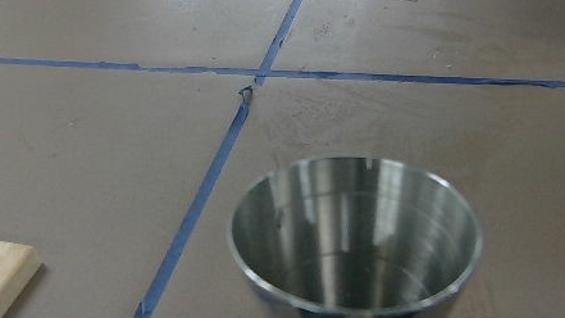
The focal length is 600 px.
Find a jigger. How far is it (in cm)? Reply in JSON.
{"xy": [358, 250], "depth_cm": 21.6}
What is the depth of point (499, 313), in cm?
33.7
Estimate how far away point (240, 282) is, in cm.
37.2
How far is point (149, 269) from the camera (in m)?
0.39
